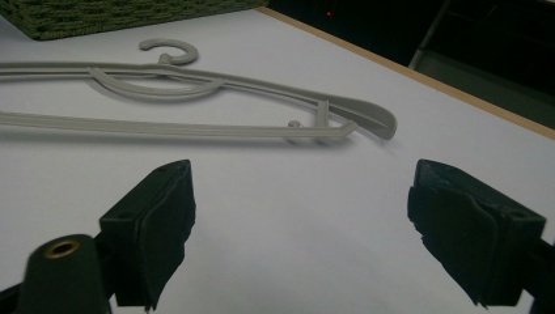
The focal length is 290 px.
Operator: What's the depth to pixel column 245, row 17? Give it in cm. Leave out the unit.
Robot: 46.3
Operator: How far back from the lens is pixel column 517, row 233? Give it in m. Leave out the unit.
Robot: 0.062
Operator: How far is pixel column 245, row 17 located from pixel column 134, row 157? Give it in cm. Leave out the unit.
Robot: 35.4
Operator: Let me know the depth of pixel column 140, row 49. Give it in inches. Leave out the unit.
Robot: 12.4
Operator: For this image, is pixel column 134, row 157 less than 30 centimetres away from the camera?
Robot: yes
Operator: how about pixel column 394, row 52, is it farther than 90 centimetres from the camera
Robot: yes
